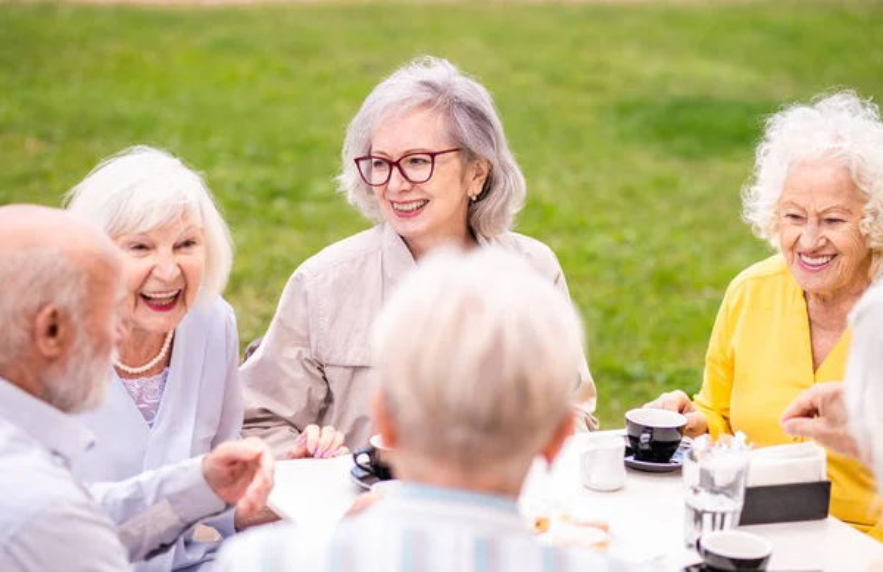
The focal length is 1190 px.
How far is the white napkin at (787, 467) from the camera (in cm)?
275.0
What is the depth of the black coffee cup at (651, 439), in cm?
306.1
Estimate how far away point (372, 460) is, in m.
2.959
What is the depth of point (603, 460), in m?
2.941
